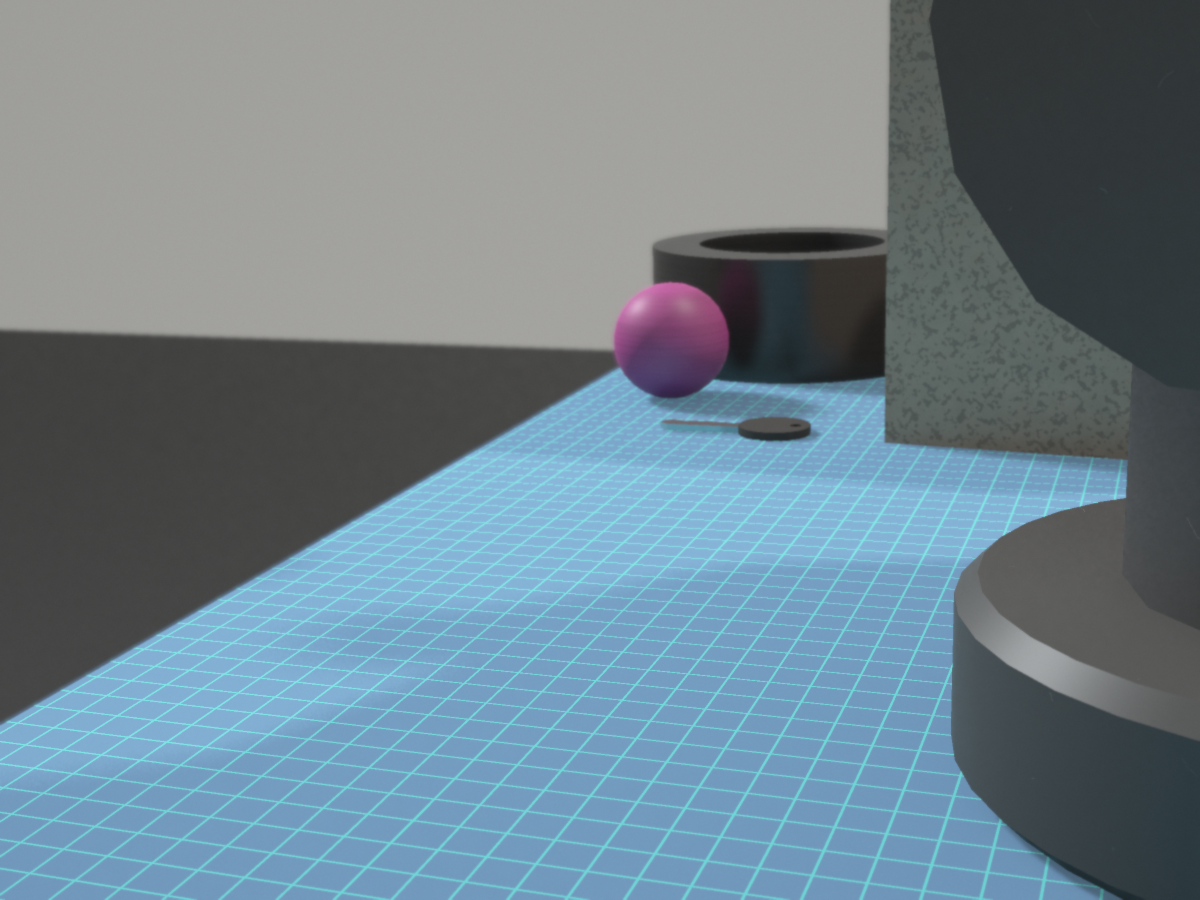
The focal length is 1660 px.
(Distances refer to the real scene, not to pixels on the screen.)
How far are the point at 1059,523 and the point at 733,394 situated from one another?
0.999ft

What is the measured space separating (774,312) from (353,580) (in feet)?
0.877

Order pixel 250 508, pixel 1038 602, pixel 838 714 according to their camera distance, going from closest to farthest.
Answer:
pixel 1038 602 < pixel 838 714 < pixel 250 508

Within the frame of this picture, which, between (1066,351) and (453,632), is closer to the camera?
(453,632)

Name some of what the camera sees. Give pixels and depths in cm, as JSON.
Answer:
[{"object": "key", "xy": [749, 428], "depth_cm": 55.4}]

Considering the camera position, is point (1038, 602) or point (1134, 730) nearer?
point (1134, 730)

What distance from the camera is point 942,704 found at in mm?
327

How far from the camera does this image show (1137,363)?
241mm

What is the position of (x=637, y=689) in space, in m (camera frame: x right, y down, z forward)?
(0.008, 0.049, 0.340)

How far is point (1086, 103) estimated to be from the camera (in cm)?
23.9

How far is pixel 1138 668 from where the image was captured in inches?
9.79

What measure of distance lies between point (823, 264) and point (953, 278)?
112 millimetres

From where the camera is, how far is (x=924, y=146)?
0.515m

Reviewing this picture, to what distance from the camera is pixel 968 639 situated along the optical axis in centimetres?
27.9

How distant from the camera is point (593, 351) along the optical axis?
551.5 cm

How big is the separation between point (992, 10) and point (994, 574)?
3.94 inches

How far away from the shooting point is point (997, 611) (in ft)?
0.903

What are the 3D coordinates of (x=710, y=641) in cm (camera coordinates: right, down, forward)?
(2.4, 4.2, 36.6)
